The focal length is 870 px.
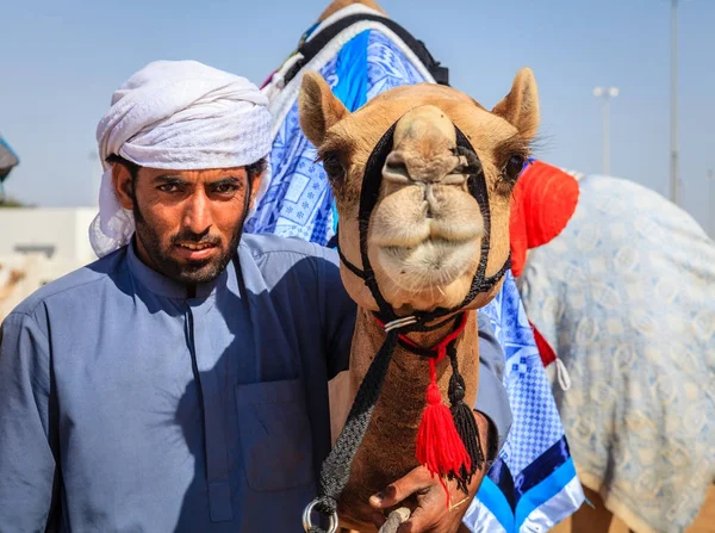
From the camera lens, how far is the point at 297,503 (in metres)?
2.43

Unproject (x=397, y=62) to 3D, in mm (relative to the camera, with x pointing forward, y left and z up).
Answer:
(4207, -192, 981)

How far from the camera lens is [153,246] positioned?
2482 mm

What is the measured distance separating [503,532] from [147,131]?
1.87 meters

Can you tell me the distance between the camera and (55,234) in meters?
31.4

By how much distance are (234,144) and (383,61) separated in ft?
5.63

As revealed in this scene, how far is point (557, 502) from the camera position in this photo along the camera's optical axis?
11.4 feet

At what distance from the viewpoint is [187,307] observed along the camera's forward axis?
247 cm

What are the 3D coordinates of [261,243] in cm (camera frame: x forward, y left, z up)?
(280, 31, 7)

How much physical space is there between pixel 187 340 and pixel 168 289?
0.53 ft

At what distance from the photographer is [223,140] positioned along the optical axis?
8.46 feet

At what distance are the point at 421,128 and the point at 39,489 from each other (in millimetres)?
1341

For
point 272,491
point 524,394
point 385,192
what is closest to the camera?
point 385,192

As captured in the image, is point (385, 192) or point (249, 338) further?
point (249, 338)

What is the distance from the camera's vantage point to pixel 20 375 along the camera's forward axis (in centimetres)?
223

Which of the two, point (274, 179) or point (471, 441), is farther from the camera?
point (274, 179)

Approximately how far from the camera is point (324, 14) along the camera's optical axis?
16.9 feet

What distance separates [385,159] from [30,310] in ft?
3.36

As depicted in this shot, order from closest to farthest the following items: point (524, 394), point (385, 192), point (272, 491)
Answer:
point (385, 192), point (272, 491), point (524, 394)

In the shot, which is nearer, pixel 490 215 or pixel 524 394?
pixel 490 215

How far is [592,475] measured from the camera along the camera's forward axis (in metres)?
4.70

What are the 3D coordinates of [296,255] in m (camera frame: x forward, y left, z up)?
(2.74, 0.19, 0.03)

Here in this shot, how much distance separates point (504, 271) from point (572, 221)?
2.77 metres
